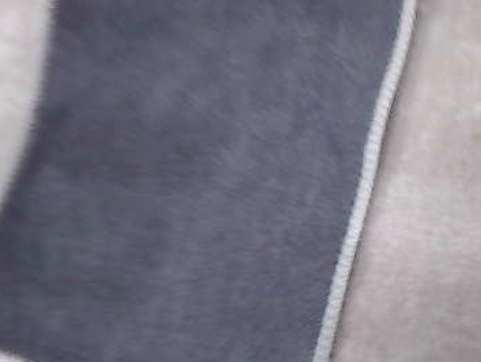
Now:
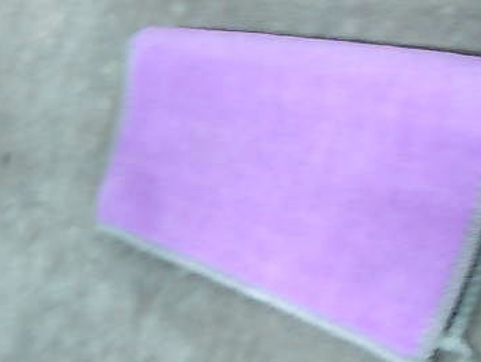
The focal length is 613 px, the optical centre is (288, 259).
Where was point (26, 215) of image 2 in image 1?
out of view
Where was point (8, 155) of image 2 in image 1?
out of view
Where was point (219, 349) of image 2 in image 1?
out of view
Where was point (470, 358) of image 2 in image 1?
out of view
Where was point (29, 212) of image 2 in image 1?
out of view
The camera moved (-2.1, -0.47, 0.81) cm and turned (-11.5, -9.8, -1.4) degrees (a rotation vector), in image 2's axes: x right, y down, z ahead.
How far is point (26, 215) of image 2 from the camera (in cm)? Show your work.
Match in image 1: out of view, so can't triangulate
Depth ≈ 42.4 cm
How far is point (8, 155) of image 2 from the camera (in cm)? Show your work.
Match in image 1: out of view, so can't triangulate
Depth ≈ 44.8 cm
